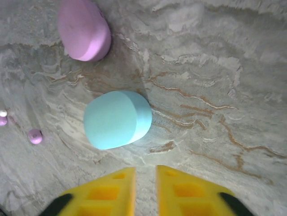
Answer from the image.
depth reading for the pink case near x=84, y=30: 13.6 centimeters
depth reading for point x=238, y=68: 10.0 centimeters
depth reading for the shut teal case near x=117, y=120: 12.3 centimeters
